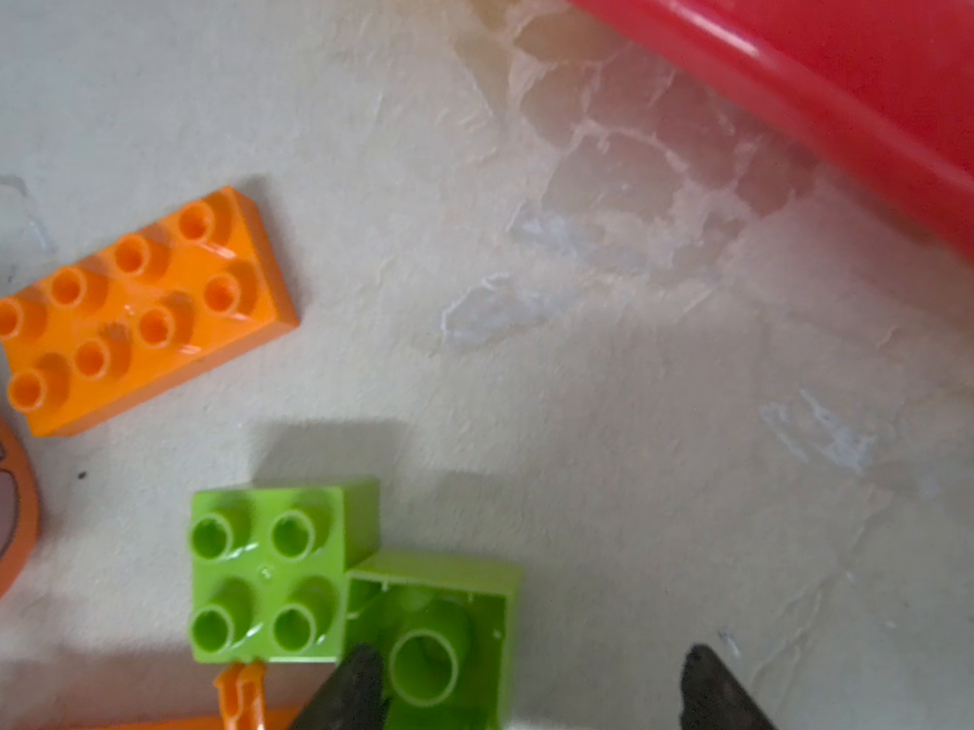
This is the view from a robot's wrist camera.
Query: In the image, to move the orange brick near [166, 304] to the small square lime green lego near [274, 542], is the direction down or up?
Result: down
Query: Looking at this image, is the small square lime green lego near [274, 542] too wide for a gripper whose fingers open to 10 mm?
Result: yes
